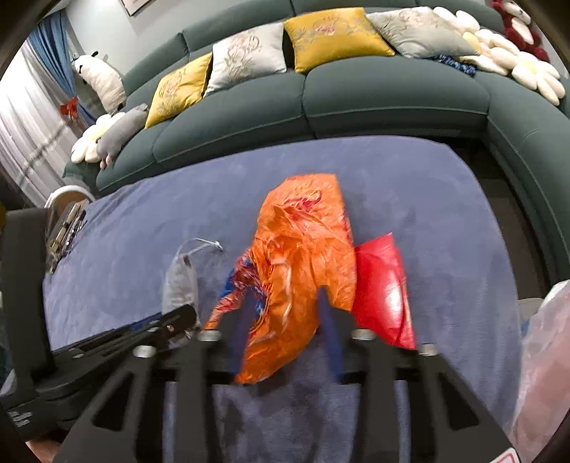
The depth of the grey plush toy @ [120, 131] is 92 centimetres.
The estimated depth of the spot at pixel [306, 356] from the camera is 15 centimetres.
The long dark green sectional sofa @ [356, 95] has a depth from the camera of 56 centimetres.
The distance between the camera and the spot at pixel [418, 206] comes out to 19 centimetres.
From where the picture was taken, the spot at pixel [432, 99] is about 48 centimetres away.
In the comparison between the spot at pixel [438, 129] and the spot at pixel [326, 366], the closer to the camera is the spot at pixel [326, 366].
Relative to the spot at pixel [403, 317], the spot at pixel [105, 207] is further back by 31 centimetres.
